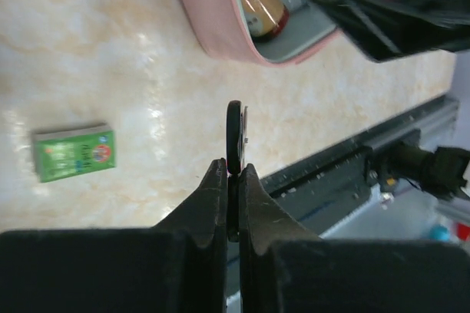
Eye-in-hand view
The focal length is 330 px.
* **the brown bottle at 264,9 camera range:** 0.30 meters
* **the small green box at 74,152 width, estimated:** 0.04 meters
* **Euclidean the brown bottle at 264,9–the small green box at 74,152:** 0.20 meters
